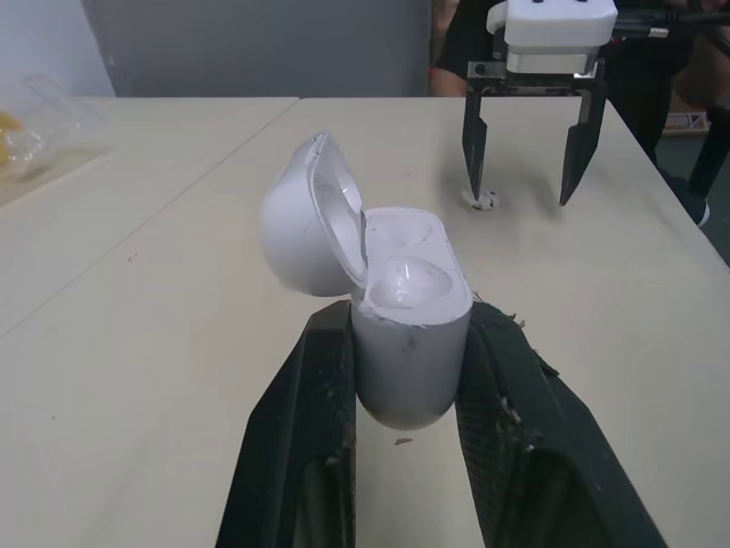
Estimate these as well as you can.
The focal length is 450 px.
Determine whether point 53,313 or the earbud case seen at 406,372 is closer to the camera.
Answer:
earbud case seen at 406,372
how far between point 580,219 and the earbud case seen at 406,372
Report lengths in mm. Number only.
Answer:
294
Could you estimate how far point 138,266 is from the camera, in mm? Number only.
Answer:
303
By what amount is point 373,226 deeper than point 428,372, in mm? Number only.
Answer:
26
Depth estimate for point 325,408, please. Report lengths in mm. Number only.
Answer:
62
Need depth of point 494,466 from the camera. Report lengths in mm. Number only.
Answer:
65
What's the depth to point 580,219, in mm? Number only.
Answer:
322
